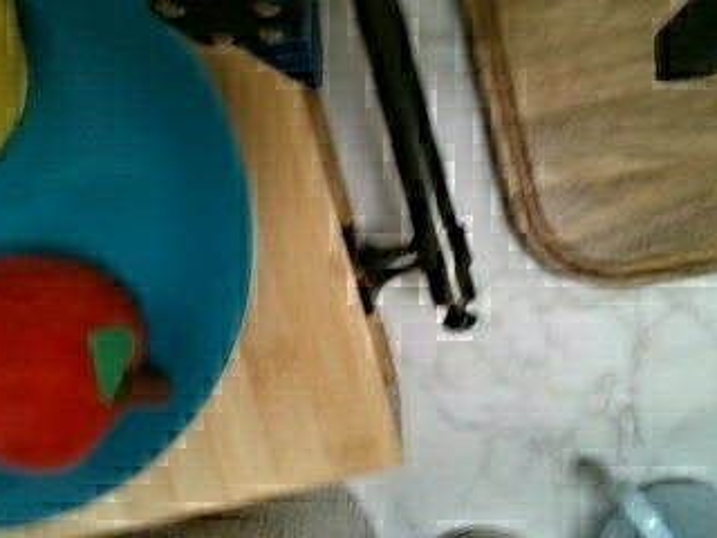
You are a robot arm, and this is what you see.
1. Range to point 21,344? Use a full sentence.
From the lens, point 21,344 is about 211 mm away.
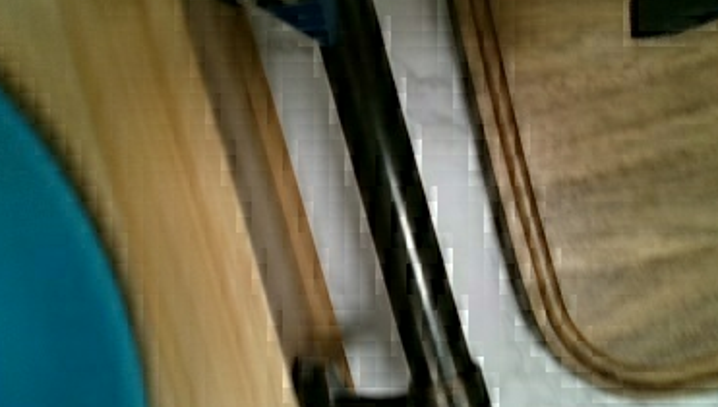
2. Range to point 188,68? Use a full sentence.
From the lens, point 188,68 is about 152 mm away.
